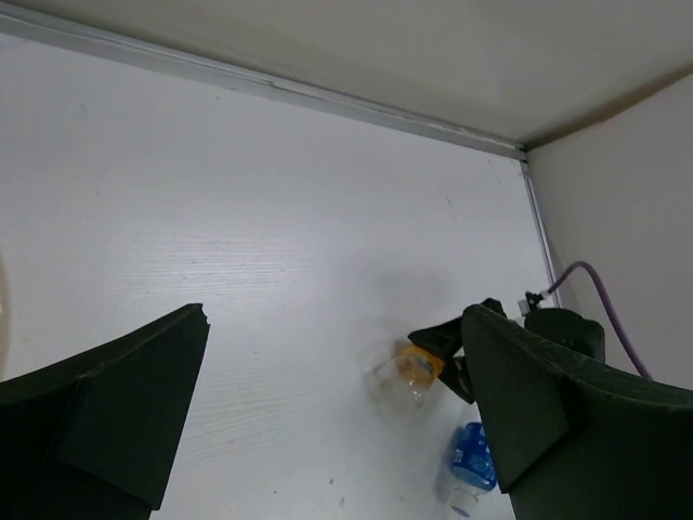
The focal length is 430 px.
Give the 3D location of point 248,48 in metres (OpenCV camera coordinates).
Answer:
(-0.129, -0.278, 0.537)

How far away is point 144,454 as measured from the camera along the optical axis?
10.6 centimetres

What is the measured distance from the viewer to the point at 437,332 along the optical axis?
1.777ft

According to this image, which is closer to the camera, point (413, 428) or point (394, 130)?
point (413, 428)

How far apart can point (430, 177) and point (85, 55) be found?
1.649 ft

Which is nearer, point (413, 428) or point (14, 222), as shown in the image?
point (14, 222)

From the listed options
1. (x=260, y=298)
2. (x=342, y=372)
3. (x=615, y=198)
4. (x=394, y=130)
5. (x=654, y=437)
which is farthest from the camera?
(x=615, y=198)

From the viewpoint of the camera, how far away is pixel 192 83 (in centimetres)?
50.1

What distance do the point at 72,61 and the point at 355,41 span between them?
1.083 ft

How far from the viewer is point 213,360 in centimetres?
43.8

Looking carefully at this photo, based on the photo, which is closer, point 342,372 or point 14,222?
point 14,222

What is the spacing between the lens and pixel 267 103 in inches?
22.00

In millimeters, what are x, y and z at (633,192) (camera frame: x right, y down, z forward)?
(552, -143, 814)

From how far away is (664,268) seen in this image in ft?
2.537

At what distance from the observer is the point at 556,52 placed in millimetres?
643

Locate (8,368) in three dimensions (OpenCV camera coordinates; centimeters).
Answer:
(-27.8, 8.4, 34.2)

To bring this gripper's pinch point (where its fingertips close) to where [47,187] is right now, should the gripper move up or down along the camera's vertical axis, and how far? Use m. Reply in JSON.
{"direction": "up", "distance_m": 0.089}

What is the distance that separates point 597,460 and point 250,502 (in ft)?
1.428

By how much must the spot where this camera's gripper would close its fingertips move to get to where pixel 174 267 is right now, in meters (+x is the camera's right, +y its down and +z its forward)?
(-0.175, -0.015, 0.288)

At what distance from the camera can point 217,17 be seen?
0.485m

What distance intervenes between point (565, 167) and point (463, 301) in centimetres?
45.4

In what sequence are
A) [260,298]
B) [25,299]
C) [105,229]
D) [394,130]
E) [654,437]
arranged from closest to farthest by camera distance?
[654,437] < [25,299] < [105,229] < [260,298] < [394,130]

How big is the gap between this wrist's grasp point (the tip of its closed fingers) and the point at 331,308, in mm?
389

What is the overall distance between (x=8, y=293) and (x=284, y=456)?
0.302 m

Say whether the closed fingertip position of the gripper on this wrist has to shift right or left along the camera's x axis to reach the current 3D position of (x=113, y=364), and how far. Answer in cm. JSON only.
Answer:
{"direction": "left", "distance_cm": 4.6}

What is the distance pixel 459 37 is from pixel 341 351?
0.455 metres

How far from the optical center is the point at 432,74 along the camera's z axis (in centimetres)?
65.2
